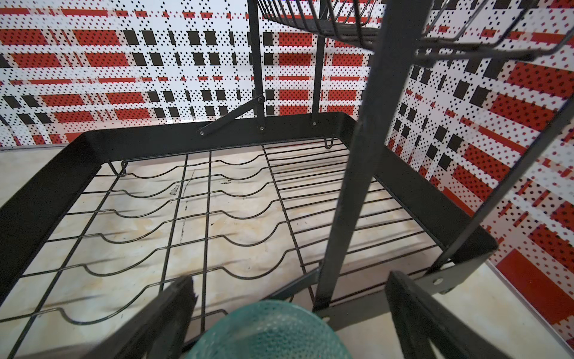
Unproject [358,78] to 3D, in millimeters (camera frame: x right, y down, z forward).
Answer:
(154, -206, 455)

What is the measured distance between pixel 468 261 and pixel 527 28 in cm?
25.9

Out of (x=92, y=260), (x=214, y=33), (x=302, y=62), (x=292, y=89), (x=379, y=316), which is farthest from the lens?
(x=292, y=89)

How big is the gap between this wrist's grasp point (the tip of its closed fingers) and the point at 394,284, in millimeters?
47

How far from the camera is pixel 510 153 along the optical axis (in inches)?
9.83

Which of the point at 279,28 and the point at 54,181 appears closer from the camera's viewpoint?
the point at 54,181

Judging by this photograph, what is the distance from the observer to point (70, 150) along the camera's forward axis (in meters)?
0.257

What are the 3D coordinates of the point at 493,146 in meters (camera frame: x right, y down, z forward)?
(0.270, -0.037, 0.267)

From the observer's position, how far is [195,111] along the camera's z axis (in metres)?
0.462

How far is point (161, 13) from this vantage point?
13.86 inches

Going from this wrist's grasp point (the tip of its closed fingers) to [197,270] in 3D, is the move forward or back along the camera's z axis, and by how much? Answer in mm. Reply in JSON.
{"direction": "forward", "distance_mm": 116}

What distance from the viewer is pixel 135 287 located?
0.641 feet

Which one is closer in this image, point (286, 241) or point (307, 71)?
point (286, 241)

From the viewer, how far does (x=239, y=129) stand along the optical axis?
0.337m

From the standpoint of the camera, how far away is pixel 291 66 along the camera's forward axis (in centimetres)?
43.1

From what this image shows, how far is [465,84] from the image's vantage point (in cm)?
29.6

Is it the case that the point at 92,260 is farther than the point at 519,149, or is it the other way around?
the point at 519,149

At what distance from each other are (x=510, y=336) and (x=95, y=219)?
45.7cm

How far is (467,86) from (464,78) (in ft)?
0.045

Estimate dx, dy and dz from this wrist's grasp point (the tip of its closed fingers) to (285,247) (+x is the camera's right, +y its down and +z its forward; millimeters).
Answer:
(-6, 28, 139)

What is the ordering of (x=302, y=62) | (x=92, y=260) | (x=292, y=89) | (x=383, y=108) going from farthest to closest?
(x=292, y=89)
(x=302, y=62)
(x=92, y=260)
(x=383, y=108)

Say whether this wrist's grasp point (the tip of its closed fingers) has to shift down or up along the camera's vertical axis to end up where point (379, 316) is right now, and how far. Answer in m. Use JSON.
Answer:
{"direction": "down", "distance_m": 0.070}

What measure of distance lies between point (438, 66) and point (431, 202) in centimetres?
24.8

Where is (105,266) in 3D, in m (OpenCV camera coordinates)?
(-0.194, 0.089, 0.209)

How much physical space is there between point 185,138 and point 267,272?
0.768 ft

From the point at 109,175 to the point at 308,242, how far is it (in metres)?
0.309

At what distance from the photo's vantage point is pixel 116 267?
0.209m
